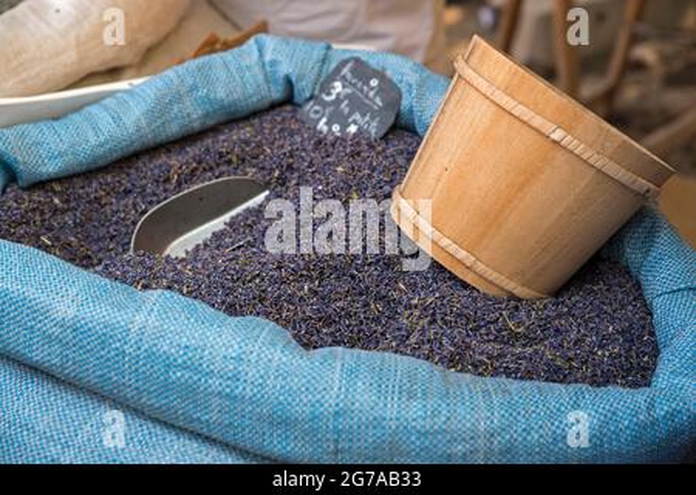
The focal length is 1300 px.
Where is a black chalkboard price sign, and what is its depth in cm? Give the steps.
Location: (353, 101)
Edges: (300, 112), (399, 93)
Size in pixels = √((399 - 300)² + (112 - 93)²) = 101 px
Real size ≈ 8.2 cm
Depth = focal length · real size / size in pixels = 1300 · 8.2 / 101 = 105.5 cm
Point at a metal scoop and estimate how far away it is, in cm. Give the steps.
Location: (195, 215)
Edges: (130, 248), (262, 184)
Size in pixels = √((262 - 130)² + (248 - 184)²) = 147 px
Real size ≈ 11.3 cm
Depth = focal length · real size / size in pixels = 1300 · 11.3 / 147 = 99.9 cm
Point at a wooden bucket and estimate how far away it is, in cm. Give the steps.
Location: (518, 180)
Edges: (413, 164), (655, 195)
Size in pixels = √((655 - 413)² + (195 - 164)²) = 244 px
Real size ≈ 16.4 cm
Depth = focal length · real size / size in pixels = 1300 · 16.4 / 244 = 87.4 cm
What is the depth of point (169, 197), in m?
1.007
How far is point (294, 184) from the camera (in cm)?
100.2
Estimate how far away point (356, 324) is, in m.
0.887
